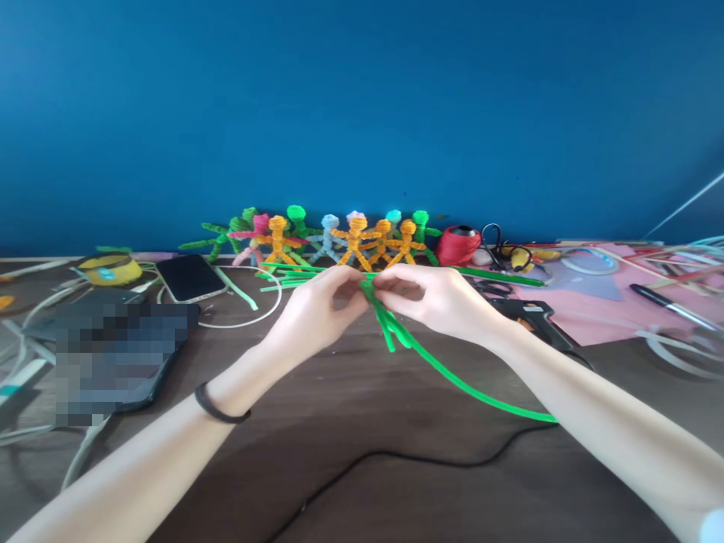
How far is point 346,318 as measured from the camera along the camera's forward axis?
0.201m

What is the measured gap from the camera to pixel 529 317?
336mm

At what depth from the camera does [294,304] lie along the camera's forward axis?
0.645 ft

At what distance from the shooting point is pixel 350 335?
319 mm

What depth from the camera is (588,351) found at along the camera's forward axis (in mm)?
309

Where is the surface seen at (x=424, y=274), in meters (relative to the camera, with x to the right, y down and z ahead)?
(0.051, 0.004, 0.194)

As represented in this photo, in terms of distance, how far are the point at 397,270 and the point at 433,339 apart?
5.35 inches

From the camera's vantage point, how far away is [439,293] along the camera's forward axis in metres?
0.190

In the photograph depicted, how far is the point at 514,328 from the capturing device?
18.6cm

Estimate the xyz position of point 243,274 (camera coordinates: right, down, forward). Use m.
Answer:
(-0.209, 0.007, 0.425)

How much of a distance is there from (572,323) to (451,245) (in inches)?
9.05

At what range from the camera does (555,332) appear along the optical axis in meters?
0.314

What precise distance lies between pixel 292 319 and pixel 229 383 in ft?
0.235

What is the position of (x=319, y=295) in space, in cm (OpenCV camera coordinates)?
(-3.5, 2.6, 19.4)

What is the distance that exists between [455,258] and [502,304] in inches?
5.11

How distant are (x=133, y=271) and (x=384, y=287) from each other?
420 millimetres

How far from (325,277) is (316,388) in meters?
0.174

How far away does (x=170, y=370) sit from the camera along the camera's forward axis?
268mm
